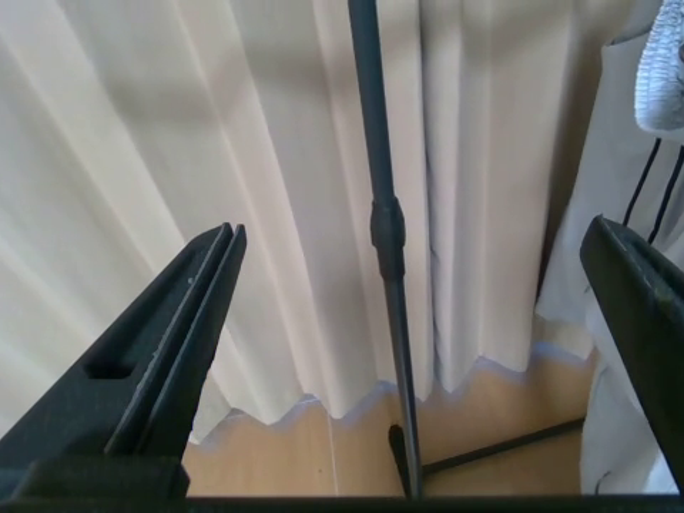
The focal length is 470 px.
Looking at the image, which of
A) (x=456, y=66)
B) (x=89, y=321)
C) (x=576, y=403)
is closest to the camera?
(x=456, y=66)

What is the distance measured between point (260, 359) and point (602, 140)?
751 millimetres

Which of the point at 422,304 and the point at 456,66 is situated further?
the point at 422,304

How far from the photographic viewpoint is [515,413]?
1.088 metres

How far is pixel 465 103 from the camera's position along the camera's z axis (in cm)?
60.4

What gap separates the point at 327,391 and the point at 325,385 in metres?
0.024

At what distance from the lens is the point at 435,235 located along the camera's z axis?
74.5 centimetres

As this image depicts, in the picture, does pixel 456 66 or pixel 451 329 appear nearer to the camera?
pixel 456 66

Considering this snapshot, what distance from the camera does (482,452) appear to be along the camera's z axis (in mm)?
1022

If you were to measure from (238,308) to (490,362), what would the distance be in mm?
689

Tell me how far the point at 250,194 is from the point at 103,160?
19.6 cm

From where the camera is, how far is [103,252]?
742 mm

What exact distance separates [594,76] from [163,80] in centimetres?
57.3

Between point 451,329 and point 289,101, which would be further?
point 451,329

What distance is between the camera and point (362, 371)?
3.572ft

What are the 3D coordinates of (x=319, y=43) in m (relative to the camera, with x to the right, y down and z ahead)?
(-0.026, -0.262, 0.571)

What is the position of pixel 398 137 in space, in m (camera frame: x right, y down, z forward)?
(0.077, -0.161, 0.622)

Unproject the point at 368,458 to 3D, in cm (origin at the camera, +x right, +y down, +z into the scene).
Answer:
(6.3, 47.6, 108.4)

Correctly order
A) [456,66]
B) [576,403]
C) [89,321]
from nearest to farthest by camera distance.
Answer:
[456,66] < [89,321] < [576,403]

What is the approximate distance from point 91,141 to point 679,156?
631 millimetres

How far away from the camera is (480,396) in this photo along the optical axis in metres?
1.132

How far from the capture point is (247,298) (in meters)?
0.859

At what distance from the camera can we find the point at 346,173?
2.349 ft
